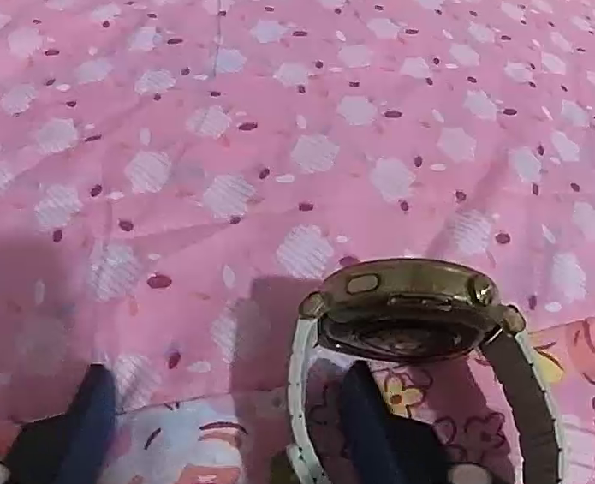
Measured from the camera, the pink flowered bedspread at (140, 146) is 166 mm away.
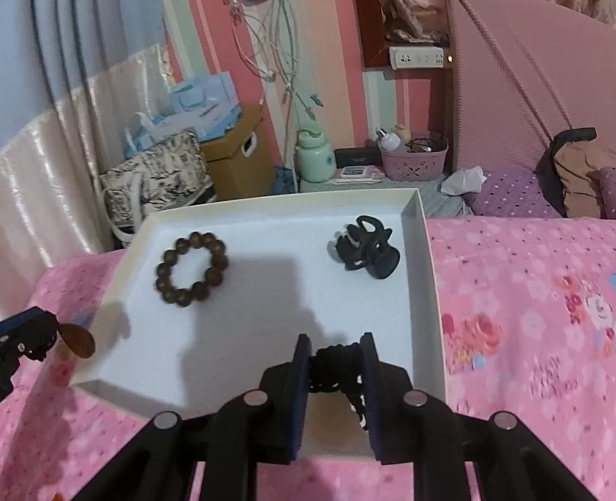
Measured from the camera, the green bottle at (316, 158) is 847 mm away.
